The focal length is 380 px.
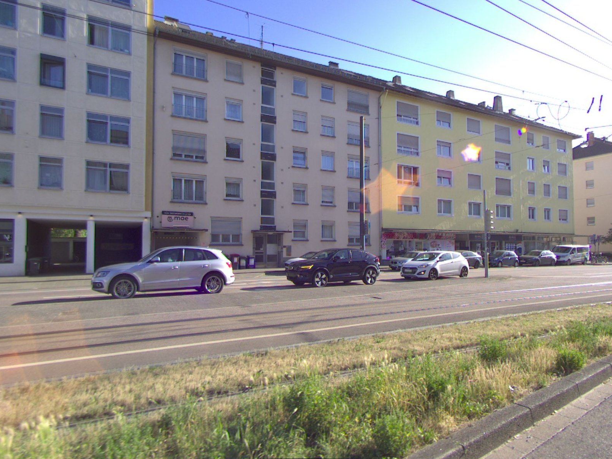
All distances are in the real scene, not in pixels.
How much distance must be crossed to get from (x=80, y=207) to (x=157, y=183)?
460 cm

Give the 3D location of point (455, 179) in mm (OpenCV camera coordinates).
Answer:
(15064, -4832, 37997)

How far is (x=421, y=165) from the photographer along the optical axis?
3584cm

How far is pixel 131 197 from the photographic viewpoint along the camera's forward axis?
2335 cm

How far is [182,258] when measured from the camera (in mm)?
12614

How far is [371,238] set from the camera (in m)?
32.8

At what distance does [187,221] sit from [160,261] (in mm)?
13522

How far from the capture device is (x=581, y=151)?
6079 cm

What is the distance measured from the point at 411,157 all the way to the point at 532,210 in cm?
1958

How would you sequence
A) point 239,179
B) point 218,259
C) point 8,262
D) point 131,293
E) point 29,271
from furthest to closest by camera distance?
point 239,179, point 8,262, point 29,271, point 218,259, point 131,293

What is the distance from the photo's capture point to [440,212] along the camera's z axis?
36.9 meters

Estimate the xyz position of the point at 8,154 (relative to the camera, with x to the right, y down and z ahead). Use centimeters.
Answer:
(-1643, -399, 2088)

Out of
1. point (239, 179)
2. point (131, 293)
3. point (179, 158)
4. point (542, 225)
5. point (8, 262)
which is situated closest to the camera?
point (131, 293)

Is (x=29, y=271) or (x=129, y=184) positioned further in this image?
(x=129, y=184)

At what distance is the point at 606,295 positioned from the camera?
10492mm

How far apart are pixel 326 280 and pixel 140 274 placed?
24.2 feet

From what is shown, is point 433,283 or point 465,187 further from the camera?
point 465,187

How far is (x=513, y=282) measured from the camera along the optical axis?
14070 mm

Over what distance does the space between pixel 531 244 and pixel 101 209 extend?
44782mm

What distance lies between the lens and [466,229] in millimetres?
36904

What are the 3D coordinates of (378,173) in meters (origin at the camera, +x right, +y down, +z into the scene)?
(6.45, -4.74, 33.35)

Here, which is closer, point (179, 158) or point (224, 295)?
point (224, 295)

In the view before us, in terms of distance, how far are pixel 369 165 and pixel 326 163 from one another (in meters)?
4.19
